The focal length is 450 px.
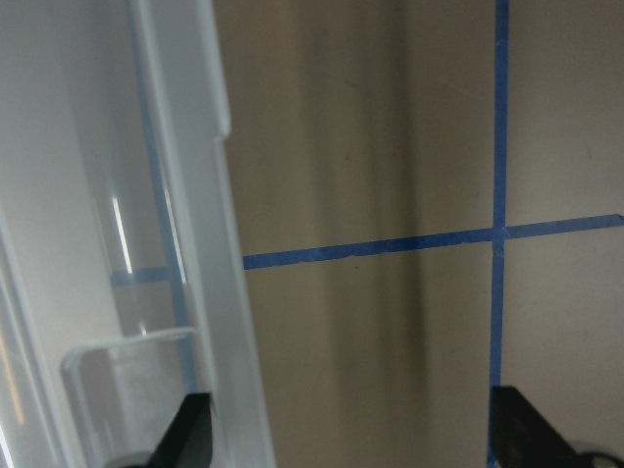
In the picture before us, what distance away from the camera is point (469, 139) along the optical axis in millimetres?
321

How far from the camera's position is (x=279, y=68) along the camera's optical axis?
0.292 m

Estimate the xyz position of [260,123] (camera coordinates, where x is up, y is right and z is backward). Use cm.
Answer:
(7.3, -3.4, -29.8)

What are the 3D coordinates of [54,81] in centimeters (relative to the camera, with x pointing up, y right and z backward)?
(9.2, -15.6, -27.5)

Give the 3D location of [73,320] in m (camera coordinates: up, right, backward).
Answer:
(-0.058, -0.160, -0.305)

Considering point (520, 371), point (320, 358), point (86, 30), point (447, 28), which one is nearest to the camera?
point (86, 30)

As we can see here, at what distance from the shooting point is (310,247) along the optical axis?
0.322 metres

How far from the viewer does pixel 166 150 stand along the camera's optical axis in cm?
29.3

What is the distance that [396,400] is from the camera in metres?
0.360

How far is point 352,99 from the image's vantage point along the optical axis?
30.3 centimetres

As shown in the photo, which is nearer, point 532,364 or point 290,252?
point 290,252

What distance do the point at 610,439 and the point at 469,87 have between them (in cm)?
33.9

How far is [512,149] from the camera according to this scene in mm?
327

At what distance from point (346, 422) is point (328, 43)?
0.280 meters

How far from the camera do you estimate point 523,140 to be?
0.327 meters

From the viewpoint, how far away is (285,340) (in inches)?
13.17

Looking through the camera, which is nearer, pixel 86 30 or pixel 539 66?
pixel 86 30

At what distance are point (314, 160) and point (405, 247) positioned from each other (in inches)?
3.67

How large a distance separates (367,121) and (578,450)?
0.348 m

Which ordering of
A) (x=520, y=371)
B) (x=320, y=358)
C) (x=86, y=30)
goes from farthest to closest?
(x=520, y=371)
(x=320, y=358)
(x=86, y=30)

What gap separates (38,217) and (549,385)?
40.8 cm

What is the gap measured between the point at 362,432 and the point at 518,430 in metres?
0.260

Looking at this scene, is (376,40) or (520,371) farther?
(520,371)
